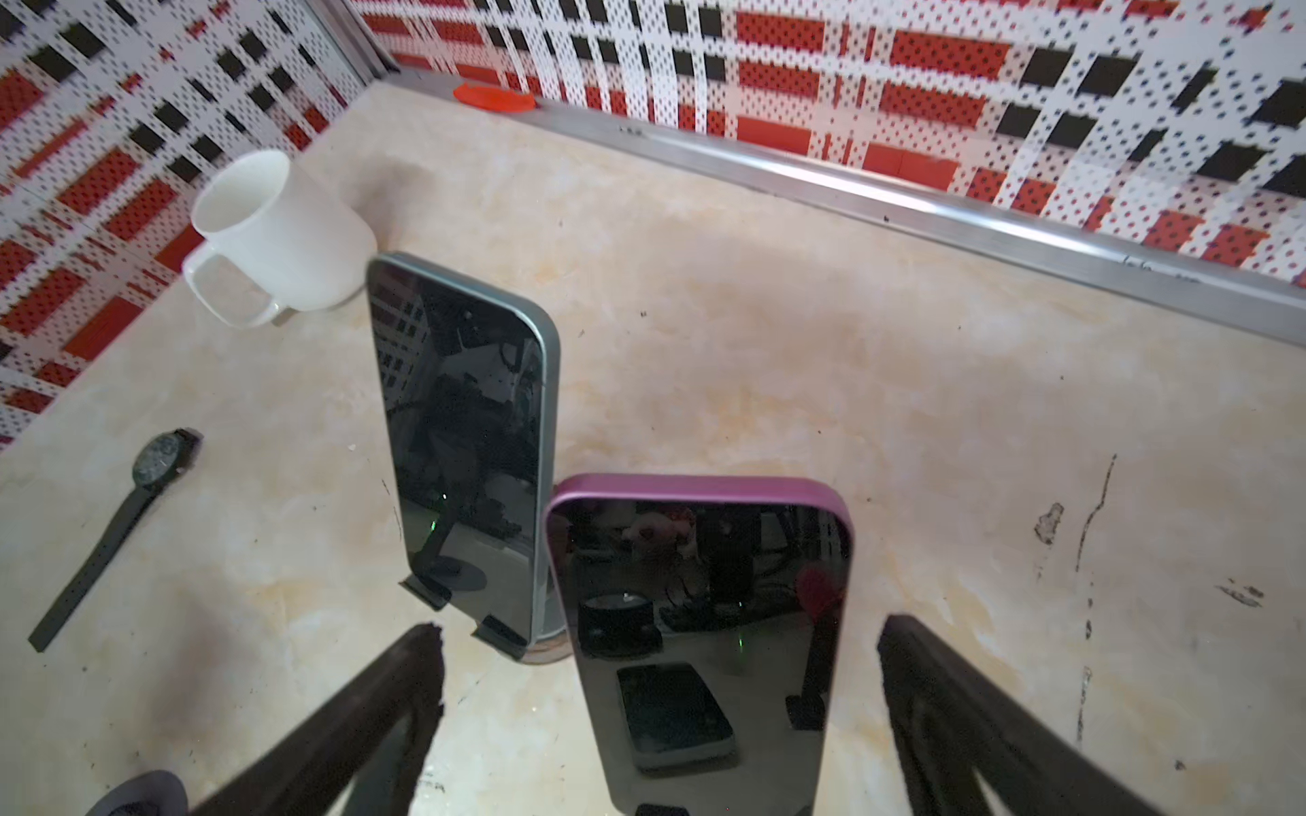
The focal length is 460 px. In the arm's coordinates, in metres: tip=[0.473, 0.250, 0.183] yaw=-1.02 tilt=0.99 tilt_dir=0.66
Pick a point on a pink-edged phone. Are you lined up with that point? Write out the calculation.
Pink-edged phone: at (696, 566)
Where the gripper would land, going straight down: (680, 665)
Error right in the image ≈ 0.008 m
Error up in the image ≈ 0.019 m
Image right, in the arm's axes = (cos(yaw), sin(yaw)) = (cos(-1.02), sin(-1.02)) = (0.523, -0.852)
Image up, in the arm's axes = (-sin(yaw), cos(yaw)) = (0.852, 0.523)
Move = error right * image right + error up * image up = 0.008 * (0.523, -0.852) + 0.019 * (0.852, 0.523) = (0.020, 0.003) m
New position = tip + move = (0.473, 0.250) + (0.020, 0.003) = (0.493, 0.253) m
Length of the move = sqrt(0.020^2 + 0.003^2) = 0.02022 m
Lined up (within 0.02 m)? 0.02022 >= 0.02, so no
